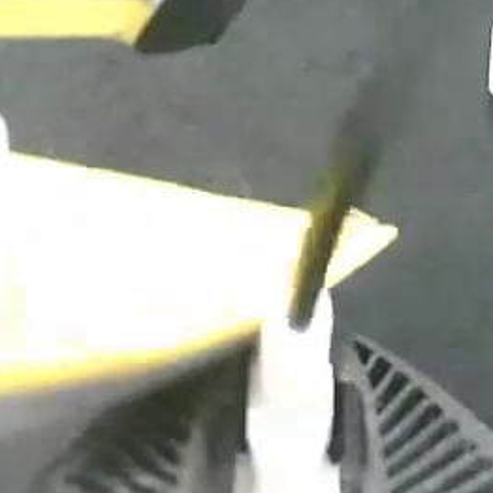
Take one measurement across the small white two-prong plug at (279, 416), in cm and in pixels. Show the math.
Real size ≈ 1.2 cm
Endpoints: (246, 418), (334, 414)
Size in pixels = sqrt((334 - 246)^2 + (418 - 414)^2) = 88 px
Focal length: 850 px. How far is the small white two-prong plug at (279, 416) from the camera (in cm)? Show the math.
Distance from the camera = focal length * real size / size in pixels = 850 * 1.2 / 88 = 11.6 cm
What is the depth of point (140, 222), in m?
0.088
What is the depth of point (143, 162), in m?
0.256
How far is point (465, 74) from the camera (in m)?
0.281
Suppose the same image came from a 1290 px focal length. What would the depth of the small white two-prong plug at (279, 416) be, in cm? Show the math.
Distance from the camera = focal length * real size / size in pixels = 1290 * 1.2 / 88 = 17.6 cm
